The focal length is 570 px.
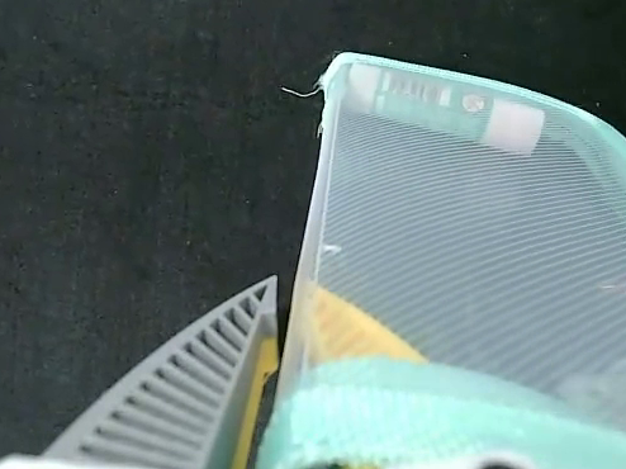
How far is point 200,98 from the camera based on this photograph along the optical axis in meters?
0.234

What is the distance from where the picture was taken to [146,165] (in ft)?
0.783

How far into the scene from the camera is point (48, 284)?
24.8cm

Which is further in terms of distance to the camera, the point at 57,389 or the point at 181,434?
the point at 57,389

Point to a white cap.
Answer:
[515, 127]

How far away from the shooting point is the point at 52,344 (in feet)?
0.828

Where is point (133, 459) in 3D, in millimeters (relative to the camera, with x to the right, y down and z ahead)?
(-25, 32, 84)

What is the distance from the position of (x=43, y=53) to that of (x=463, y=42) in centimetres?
17.0

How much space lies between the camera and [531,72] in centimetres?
23.1

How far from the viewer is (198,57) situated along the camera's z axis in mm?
231

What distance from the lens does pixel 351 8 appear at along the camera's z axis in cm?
22.7

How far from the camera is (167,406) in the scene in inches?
3.74

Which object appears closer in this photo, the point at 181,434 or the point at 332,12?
the point at 181,434

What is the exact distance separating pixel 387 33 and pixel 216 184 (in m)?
0.093

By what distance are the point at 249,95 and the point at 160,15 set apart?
0.155ft

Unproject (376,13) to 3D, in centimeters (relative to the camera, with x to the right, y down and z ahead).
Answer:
(2.6, -8.9, 22.7)

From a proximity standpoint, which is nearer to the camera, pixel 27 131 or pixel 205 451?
pixel 205 451
